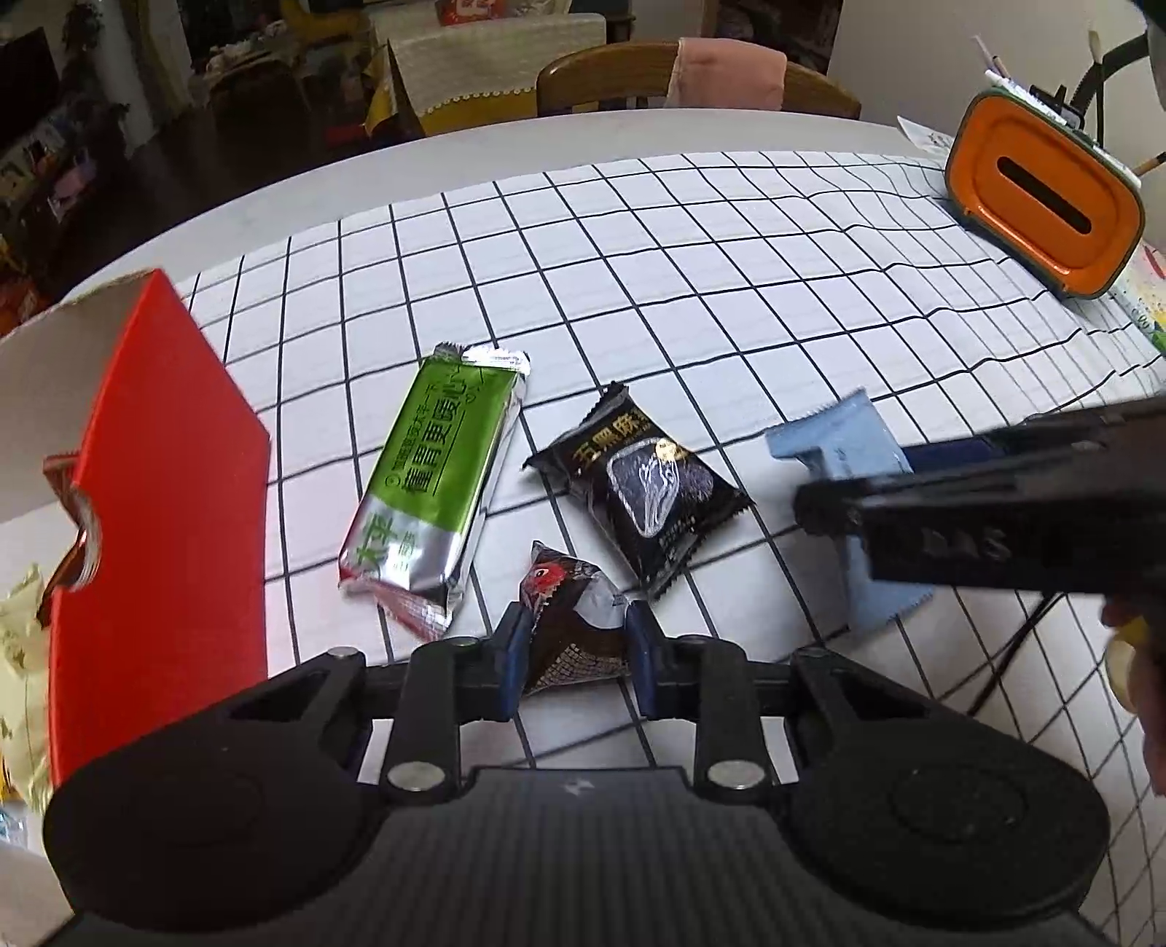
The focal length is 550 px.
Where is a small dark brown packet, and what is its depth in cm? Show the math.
Position in the image: (654, 494)
Edge pixels: (582, 423), (697, 545)
Apparent size = √((697 - 582)² + (545 - 423)²) = 168 px
Physical size ≈ 6.0 cm
Depth = focal length × physical size / apparent size = 550 × 6.0 / 168 = 19.6 cm
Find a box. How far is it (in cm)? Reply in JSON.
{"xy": [115, 386], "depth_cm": 11.2}
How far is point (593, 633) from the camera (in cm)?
13.7
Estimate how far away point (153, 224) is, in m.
1.699
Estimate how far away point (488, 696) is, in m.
0.097
